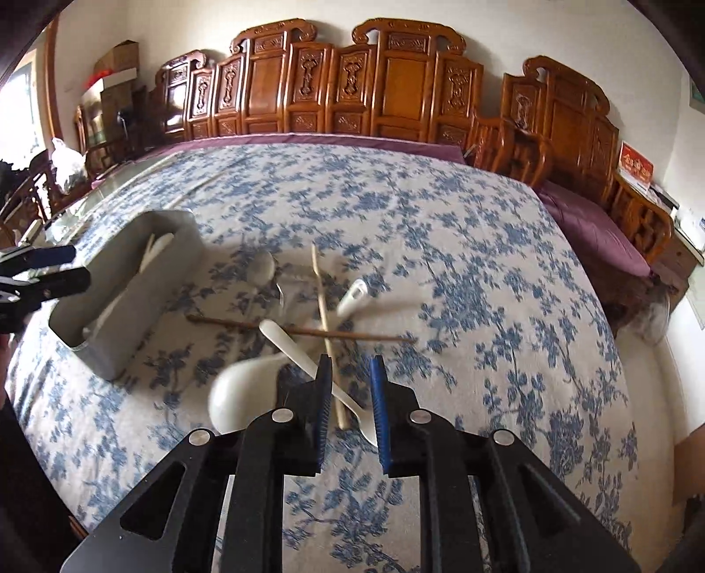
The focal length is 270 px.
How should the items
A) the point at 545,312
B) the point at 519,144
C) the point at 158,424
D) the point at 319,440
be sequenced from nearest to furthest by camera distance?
the point at 319,440 → the point at 158,424 → the point at 545,312 → the point at 519,144

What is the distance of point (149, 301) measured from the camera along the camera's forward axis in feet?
0.694

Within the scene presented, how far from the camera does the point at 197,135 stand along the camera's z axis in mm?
1245

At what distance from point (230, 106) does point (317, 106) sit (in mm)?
532

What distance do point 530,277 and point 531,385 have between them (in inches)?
6.20

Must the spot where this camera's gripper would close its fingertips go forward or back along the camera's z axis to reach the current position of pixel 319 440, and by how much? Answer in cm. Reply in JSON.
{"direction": "back", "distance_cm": 5.7}

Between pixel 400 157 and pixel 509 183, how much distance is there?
0.865ft

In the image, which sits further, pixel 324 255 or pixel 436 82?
pixel 436 82

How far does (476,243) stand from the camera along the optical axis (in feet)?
1.075

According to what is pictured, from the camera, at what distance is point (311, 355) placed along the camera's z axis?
211 millimetres

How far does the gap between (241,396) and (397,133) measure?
124.2cm

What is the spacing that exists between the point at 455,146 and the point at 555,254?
0.914m

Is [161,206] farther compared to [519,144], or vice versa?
[519,144]

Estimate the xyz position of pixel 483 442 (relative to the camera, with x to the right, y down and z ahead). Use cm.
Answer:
(3.9, 4.3, 6.6)

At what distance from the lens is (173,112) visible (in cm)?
118.5

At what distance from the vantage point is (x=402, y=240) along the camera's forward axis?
32.1cm

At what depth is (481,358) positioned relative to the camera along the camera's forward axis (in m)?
0.211

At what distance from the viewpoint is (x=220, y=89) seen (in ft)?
3.505

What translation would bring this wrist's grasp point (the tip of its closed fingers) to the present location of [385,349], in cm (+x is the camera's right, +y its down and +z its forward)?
(2.7, 0.6, 8.8)

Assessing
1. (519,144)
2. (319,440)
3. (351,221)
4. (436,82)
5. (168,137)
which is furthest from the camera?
(168,137)

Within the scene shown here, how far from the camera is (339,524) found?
0.409 ft

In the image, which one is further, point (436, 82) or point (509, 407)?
point (436, 82)

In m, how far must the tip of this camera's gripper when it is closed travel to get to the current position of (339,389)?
0.061

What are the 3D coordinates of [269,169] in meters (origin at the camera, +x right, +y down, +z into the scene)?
(-0.164, -0.259, 0.487)

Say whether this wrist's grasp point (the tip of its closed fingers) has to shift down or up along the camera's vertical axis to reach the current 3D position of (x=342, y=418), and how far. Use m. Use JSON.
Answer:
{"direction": "down", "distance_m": 0.046}

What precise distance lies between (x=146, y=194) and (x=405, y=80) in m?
1.118

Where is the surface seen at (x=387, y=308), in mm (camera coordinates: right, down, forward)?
(33, 10, 247)
